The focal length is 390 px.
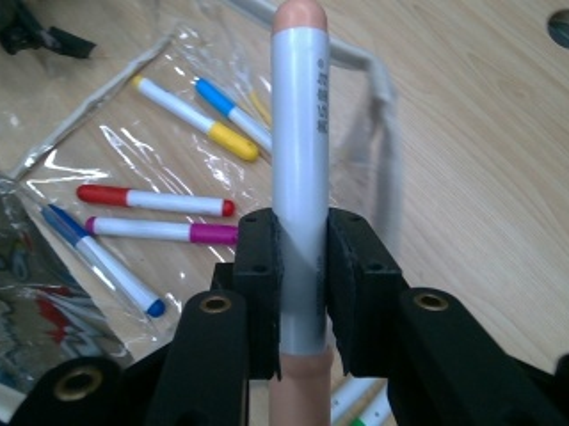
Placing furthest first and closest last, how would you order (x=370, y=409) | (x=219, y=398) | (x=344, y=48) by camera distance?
(x=370, y=409) → (x=344, y=48) → (x=219, y=398)

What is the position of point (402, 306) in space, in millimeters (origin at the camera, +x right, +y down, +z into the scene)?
(22, 18, 74)

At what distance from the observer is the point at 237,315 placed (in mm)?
70

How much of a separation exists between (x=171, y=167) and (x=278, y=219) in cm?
25.3

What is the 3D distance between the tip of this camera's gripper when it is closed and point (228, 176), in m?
0.235

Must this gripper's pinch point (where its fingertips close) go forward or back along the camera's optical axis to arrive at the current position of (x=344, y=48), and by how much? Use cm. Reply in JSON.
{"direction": "forward", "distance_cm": 2.1}

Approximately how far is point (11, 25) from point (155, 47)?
119 mm

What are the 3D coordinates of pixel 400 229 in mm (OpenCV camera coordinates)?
(99, 14, 334)

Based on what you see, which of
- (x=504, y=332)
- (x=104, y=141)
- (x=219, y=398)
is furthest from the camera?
(x=104, y=141)

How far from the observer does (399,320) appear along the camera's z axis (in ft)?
0.245

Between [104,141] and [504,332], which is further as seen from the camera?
[104,141]

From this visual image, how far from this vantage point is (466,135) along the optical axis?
36.0cm

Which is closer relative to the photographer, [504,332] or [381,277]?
[381,277]

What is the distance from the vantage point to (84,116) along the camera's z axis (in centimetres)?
34.6

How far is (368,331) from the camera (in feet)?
0.264

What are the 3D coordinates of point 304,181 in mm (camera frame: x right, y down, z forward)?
(5, -8, 103)

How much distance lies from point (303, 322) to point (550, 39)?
0.434 m

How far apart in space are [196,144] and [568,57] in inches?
14.49

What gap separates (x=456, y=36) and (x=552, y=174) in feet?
0.527

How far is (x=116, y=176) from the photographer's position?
0.334m

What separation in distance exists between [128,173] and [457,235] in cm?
29.0

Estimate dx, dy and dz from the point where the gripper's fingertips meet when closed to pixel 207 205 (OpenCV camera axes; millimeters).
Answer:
(-68, -13, 205)

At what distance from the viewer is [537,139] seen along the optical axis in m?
0.362

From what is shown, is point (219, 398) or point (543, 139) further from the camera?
point (543, 139)

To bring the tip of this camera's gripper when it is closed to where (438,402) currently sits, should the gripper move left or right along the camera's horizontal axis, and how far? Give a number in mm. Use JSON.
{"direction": "right", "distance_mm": 19}

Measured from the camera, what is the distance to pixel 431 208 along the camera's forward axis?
0.341m

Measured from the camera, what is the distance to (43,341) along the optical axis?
31.1 centimetres
